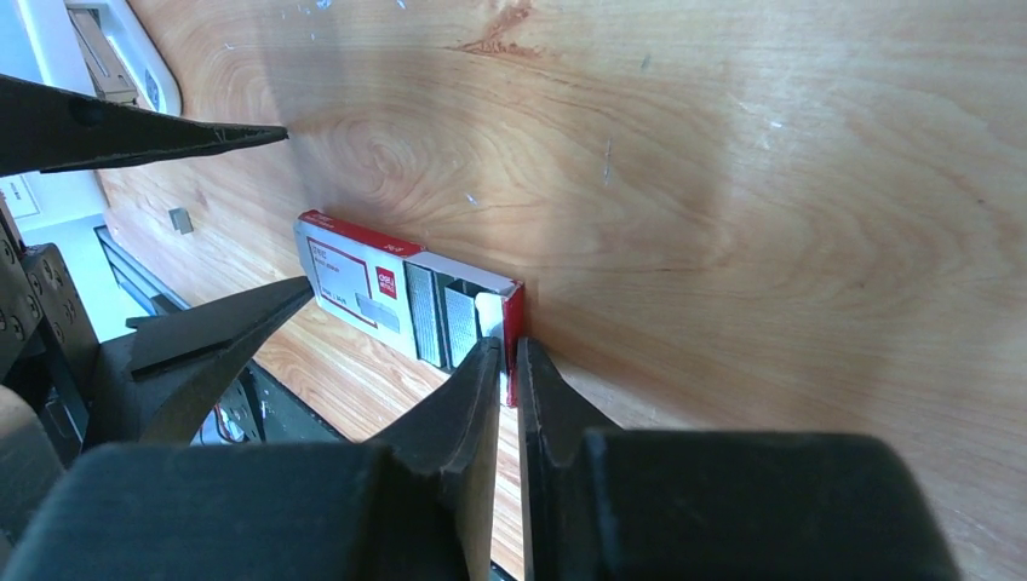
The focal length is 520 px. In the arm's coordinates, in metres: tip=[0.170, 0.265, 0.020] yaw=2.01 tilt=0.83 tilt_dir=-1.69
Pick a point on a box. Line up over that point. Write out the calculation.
Box: at (429, 303)
Where the gripper would land: (511, 336)
Error right in the image ~ -0.025 m
Error up in the image ~ 0.006 m
Image right, in the arm's axes = (cos(yaw), sin(yaw)) = (cos(2.01), sin(2.01)) = (-0.425, 0.905)
Image up, in the arm's axes = (-sin(yaw), cos(yaw)) = (-0.905, -0.425)
Move = error right * image right + error up * image up = -0.025 * (-0.425, 0.905) + 0.006 * (-0.905, -0.425) = (0.005, -0.025) m
Target = tip + move = (0.170, 0.265) + (0.005, -0.025) = (0.175, 0.240) m
Length of the move = sqrt(0.005**2 + (-0.025)**2) = 0.025 m
Lined up already (within 0.02 m)? 0.025 >= 0.02, so no
